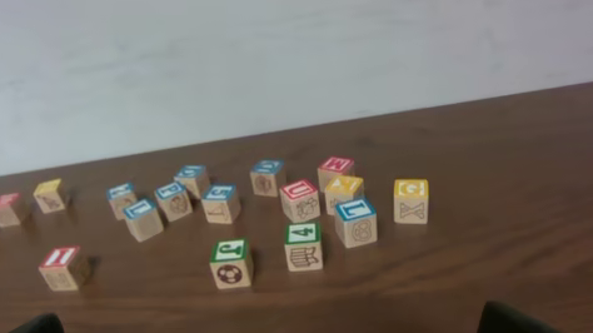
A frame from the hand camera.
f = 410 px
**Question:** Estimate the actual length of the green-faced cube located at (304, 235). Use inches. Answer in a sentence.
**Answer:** The longest measurement of the green-faced cube located at (304, 235) is around 1.6 inches.

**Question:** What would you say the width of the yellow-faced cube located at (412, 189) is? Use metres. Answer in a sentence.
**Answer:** A gripper closing on the yellow-faced cube located at (412, 189) needs an opening of about 0.030 metres.

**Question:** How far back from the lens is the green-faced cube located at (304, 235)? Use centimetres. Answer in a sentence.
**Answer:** Seen from the camera, the green-faced cube located at (304, 235) lies at a depth of 34.7 centimetres.

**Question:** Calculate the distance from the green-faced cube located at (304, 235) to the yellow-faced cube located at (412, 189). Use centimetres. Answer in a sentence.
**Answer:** Measured in 3D, the distance from the green-faced cube located at (304, 235) to the yellow-faced cube located at (412, 189) is 11.7 centimetres.

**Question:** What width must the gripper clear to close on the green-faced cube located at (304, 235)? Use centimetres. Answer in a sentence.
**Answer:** The real width of the green-faced cube located at (304, 235) is roughly 2.9 centimetres.

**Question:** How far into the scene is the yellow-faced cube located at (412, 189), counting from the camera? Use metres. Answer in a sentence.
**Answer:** The yellow-faced cube located at (412, 189) is at a depth of 0.381 metres.

